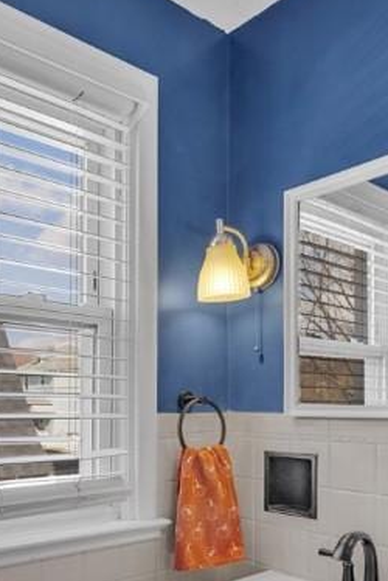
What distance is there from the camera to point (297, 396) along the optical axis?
62.6 inches

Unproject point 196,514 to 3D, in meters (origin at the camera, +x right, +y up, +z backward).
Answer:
(0.01, -0.60, -1.47)

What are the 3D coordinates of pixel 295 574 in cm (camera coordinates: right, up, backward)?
(28, -77, -151)

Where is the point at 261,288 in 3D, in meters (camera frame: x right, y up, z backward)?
(0.19, 0.00, -1.74)

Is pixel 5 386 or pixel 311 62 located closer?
pixel 5 386

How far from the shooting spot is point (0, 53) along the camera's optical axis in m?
1.34

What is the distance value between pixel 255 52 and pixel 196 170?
39cm

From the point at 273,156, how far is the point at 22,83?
2.41 ft

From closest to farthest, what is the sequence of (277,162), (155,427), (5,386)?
(5,386)
(155,427)
(277,162)

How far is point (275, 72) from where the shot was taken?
6.05 feet

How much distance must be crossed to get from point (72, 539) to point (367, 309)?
0.91m

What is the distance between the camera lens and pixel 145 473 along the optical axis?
1.47m

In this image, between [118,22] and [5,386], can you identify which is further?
[118,22]

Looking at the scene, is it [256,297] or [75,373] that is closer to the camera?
[75,373]

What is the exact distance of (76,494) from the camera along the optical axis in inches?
52.6

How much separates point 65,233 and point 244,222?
1.92 feet

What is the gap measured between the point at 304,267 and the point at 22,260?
2.48 feet

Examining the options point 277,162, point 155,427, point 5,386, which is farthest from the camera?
point 277,162

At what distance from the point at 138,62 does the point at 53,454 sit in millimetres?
1064

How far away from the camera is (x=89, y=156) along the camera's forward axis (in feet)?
4.92

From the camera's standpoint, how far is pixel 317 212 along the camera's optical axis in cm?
166

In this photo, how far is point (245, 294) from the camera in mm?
1573

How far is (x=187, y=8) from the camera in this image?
1858 mm
